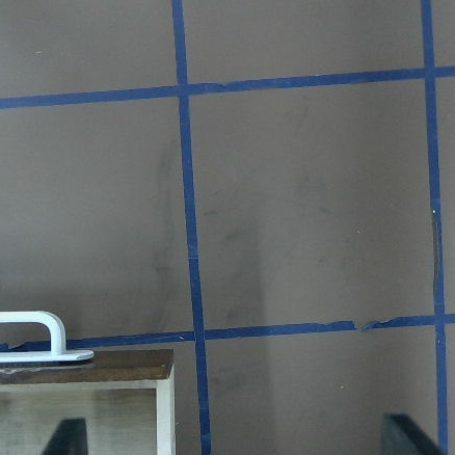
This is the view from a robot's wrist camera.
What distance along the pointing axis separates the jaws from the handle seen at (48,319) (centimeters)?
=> Looking down the gripper's axis, the fingertips are behind the handle seen at (48,319) by 17.6 cm.
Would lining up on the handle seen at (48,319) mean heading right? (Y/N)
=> N
